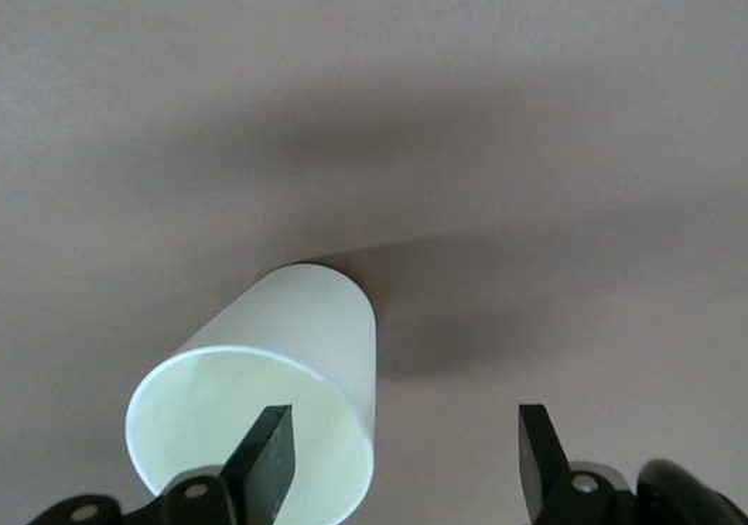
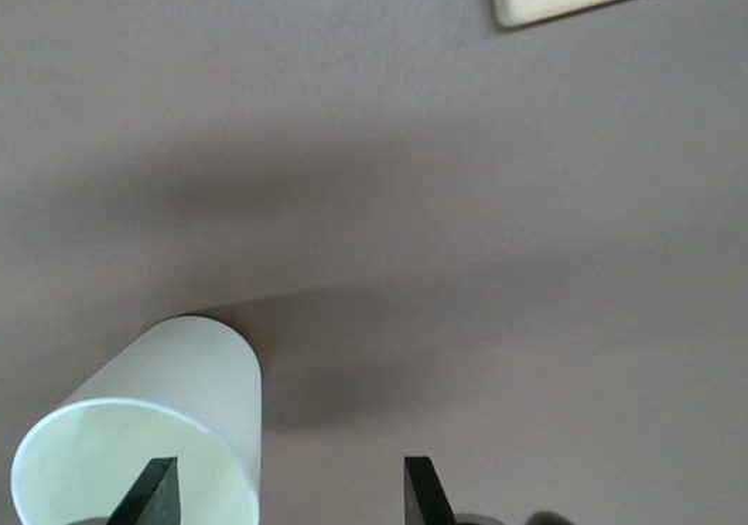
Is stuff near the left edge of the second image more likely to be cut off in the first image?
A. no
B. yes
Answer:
A.
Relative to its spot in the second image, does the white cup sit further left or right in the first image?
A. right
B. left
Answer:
A.
